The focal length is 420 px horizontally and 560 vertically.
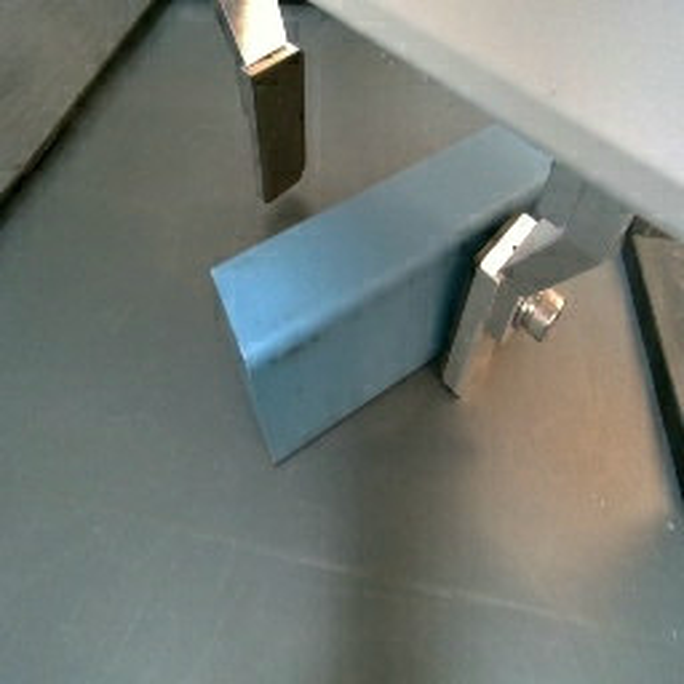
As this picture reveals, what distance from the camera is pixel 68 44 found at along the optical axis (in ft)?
0.689

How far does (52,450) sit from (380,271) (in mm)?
108

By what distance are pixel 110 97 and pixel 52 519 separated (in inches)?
6.98

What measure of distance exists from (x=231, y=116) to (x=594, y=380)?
181 mm

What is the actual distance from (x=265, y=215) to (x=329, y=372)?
8.5 cm

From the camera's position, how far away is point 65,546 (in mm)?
113

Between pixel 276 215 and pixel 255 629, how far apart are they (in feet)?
0.382

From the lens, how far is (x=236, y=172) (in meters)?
0.187

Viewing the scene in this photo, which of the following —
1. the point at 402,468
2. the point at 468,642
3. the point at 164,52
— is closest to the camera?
the point at 468,642

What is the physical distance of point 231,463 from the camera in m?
0.122

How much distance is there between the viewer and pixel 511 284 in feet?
0.345

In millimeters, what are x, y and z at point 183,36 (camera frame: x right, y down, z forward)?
(-92, -141, 253)

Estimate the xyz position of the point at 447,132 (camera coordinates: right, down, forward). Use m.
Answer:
(0.053, -0.075, 0.195)

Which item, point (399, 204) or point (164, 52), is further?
point (164, 52)

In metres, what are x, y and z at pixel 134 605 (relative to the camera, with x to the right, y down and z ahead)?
(-0.051, 0.050, 0.106)

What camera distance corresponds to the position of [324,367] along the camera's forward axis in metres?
0.104

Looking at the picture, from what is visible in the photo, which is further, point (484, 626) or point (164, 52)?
point (164, 52)

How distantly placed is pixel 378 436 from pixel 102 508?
80 mm

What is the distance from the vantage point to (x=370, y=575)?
106 millimetres

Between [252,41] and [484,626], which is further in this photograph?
[252,41]

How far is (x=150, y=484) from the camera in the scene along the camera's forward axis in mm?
120

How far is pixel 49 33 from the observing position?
204 millimetres

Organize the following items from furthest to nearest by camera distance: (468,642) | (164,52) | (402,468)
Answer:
1. (164,52)
2. (402,468)
3. (468,642)
